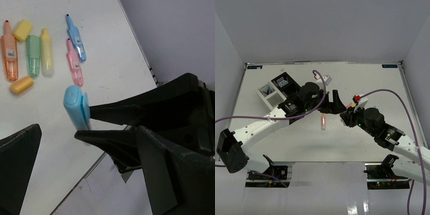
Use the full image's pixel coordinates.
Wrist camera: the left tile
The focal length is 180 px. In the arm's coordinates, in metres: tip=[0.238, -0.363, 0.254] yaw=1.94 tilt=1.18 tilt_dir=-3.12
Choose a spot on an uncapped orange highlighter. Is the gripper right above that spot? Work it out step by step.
Uncapped orange highlighter: at (9, 58)
Going straight down, the gripper lands at: (12, 133)
Error right in the image ≈ -0.020 m
Error up in the image ≈ 0.136 m
Image right, in the arm's axes = (cos(yaw), sin(yaw)) = (cos(1.94), sin(1.94)) = (-0.361, 0.933)
Image up, in the arm's axes = (-sin(yaw), cos(yaw)) = (-0.933, -0.361)
Move = error right × image right + error up × image up = -0.020 × (-0.361, 0.933) + 0.136 × (-0.933, -0.361) = (-0.120, -0.068) m
Goal = tip + move = (0.238, -0.363) + (-0.120, -0.068) = (0.118, -0.431) m
Length of the move = √((-0.120)² + (-0.068)²) = 0.138 m
Lined up (within 0.02 m)? 0.138 ≥ 0.02, so no
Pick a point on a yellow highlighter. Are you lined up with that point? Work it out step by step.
Yellow highlighter: at (46, 53)
Going straight down, the gripper lands at: (12, 133)
Error right in the image ≈ 0.052 m
Error up in the image ≈ 0.168 m
Image right, in the arm's axes = (cos(yaw), sin(yaw)) = (cos(1.94), sin(1.94)) = (-0.361, 0.933)
Image up, in the arm's axes = (-sin(yaw), cos(yaw)) = (-0.933, -0.361)
Move = error right × image right + error up × image up = 0.052 × (-0.361, 0.933) + 0.168 × (-0.933, -0.361) = (-0.176, -0.012) m
Goal = tip + move = (0.238, -0.363) + (-0.176, -0.012) = (0.062, -0.375) m
Length of the move = √((-0.176)² + (-0.012)²) = 0.176 m
Lined up (within 0.02 m)? 0.176 ≥ 0.02, so no
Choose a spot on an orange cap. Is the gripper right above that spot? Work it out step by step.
Orange cap: at (22, 85)
Going straight down, the gripper lands at: (12, 133)
Error right in the image ≈ 0.006 m
Error up in the image ≈ 0.089 m
Image right, in the arm's axes = (cos(yaw), sin(yaw)) = (cos(1.94), sin(1.94)) = (-0.361, 0.933)
Image up, in the arm's axes = (-sin(yaw), cos(yaw)) = (-0.933, -0.361)
Move = error right × image right + error up × image up = 0.006 × (-0.361, 0.933) + 0.089 × (-0.933, -0.361) = (-0.085, -0.027) m
Goal = tip + move = (0.238, -0.363) + (-0.085, -0.027) = (0.153, -0.390) m
Length of the move = √((-0.085)² + (-0.027)²) = 0.089 m
Lined up (within 0.02 m)? 0.089 ≥ 0.02, so no
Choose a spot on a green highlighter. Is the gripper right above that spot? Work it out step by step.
Green highlighter: at (33, 55)
Going straight down, the gripper lands at: (12, 133)
Error right in the image ≈ 0.025 m
Error up in the image ≈ 0.156 m
Image right, in the arm's axes = (cos(yaw), sin(yaw)) = (cos(1.94), sin(1.94)) = (-0.361, 0.933)
Image up, in the arm's axes = (-sin(yaw), cos(yaw)) = (-0.933, -0.361)
Move = error right × image right + error up × image up = 0.025 × (-0.361, 0.933) + 0.156 × (-0.933, -0.361) = (-0.155, -0.033) m
Goal = tip + move = (0.238, -0.363) + (-0.155, -0.033) = (0.083, -0.396) m
Length of the move = √((-0.155)² + (-0.033)²) = 0.158 m
Lined up (within 0.02 m)? 0.158 ≥ 0.02, so no
